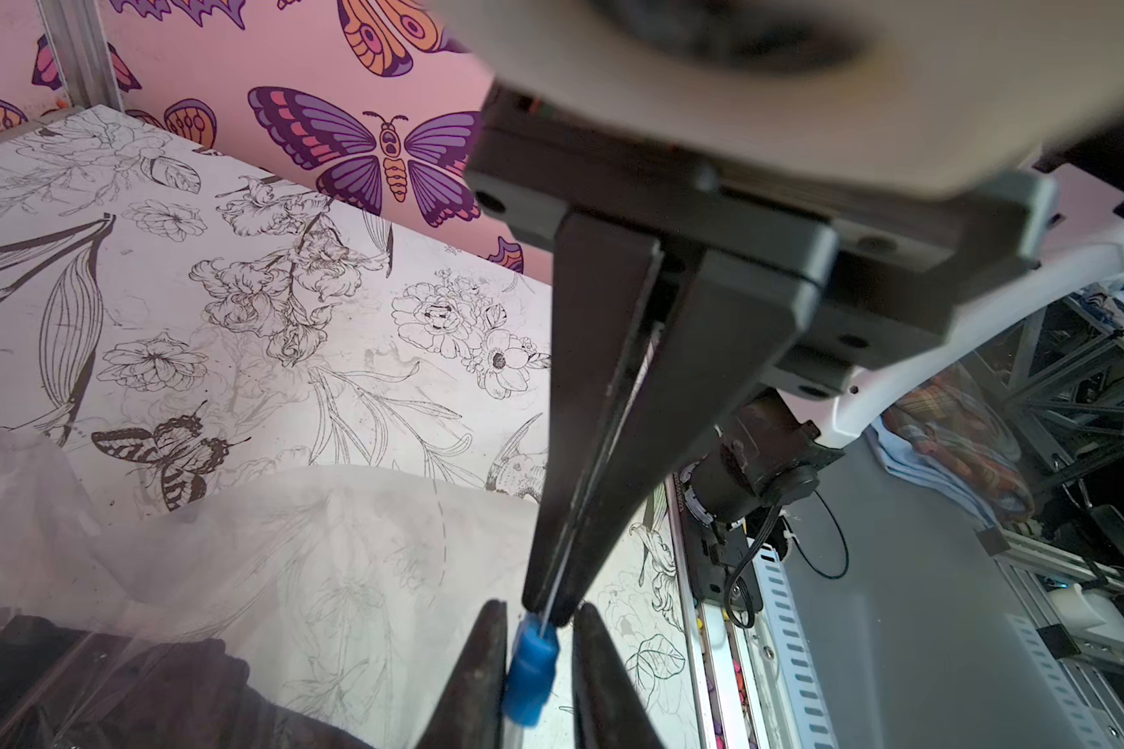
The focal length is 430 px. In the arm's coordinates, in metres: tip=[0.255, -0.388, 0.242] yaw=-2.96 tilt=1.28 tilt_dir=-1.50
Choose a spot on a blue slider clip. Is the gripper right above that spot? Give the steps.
Blue slider clip: at (531, 663)
Spot straight below the gripper: (547, 623)
Offset right in the image ~ -0.003 m
Offset up in the image ~ -0.008 m
Image right, in the arm's axes = (cos(yaw), sin(yaw)) = (cos(-2.96), sin(-2.96)) = (-0.984, -0.181)
Image up, in the arm's axes = (-sin(yaw), cos(yaw)) = (0.181, -0.984)
Move = offset right * image right + offset up * image up = -0.003 * (-0.984, -0.181) + (-0.008) * (0.181, -0.984) = (0.002, 0.008) m
New position = tip + move = (0.255, -0.388) + (0.002, 0.008) = (0.257, -0.380) m
Distance to move = sqrt(0.002**2 + 0.008**2) = 0.008 m
Lined up (within 0.02 m)? 0.008 < 0.02, so yes
